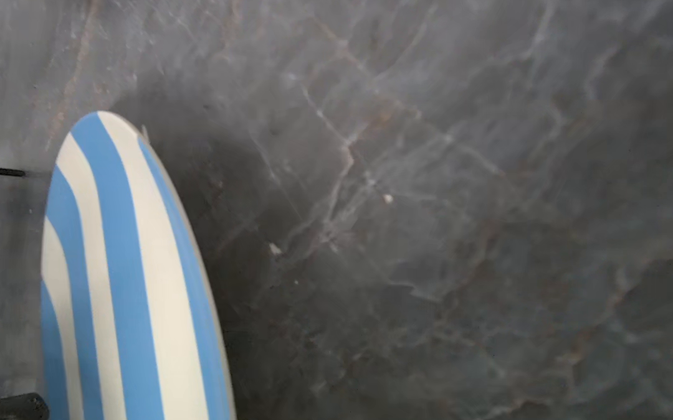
1. At what distance from the camera does pixel (239, 419) appear? [m]
Pixel (239, 419) sits about 0.130 m away.
2. What's the z-distance of pixel (475, 401) from the camera? [m]
That's 0.094 m.
3. what depth is pixel (516, 248) at
[m]
About 0.092 m from the camera.
4. Kindly provide the distance between pixel (475, 401) and pixel (366, 221). [m]
Just about 0.043 m.
5. I'd like the distance from the camera to pixel (374, 289). [m]
Around 0.107 m.
